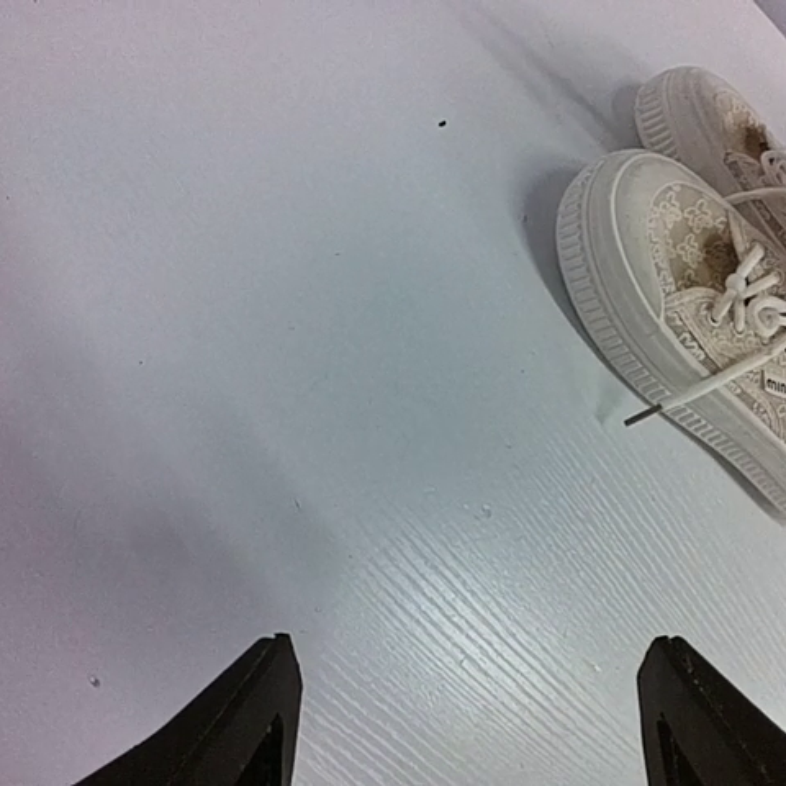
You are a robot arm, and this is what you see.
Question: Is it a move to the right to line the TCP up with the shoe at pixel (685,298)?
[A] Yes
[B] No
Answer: [A] Yes

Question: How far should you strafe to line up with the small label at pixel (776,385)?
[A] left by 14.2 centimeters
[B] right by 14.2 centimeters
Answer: [B] right by 14.2 centimeters

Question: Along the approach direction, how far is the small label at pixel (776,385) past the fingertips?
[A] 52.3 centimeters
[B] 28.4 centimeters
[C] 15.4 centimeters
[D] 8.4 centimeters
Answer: [C] 15.4 centimeters

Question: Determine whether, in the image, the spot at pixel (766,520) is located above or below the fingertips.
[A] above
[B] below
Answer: [A] above

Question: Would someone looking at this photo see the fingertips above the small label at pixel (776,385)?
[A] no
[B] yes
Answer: [A] no

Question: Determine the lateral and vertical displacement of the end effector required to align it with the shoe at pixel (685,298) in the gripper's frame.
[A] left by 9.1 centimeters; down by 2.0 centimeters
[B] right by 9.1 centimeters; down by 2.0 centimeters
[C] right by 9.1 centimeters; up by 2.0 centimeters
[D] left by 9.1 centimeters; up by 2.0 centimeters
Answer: [C] right by 9.1 centimeters; up by 2.0 centimeters

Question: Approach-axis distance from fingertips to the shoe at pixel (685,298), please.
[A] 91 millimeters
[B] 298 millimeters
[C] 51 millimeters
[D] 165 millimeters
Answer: [D] 165 millimeters

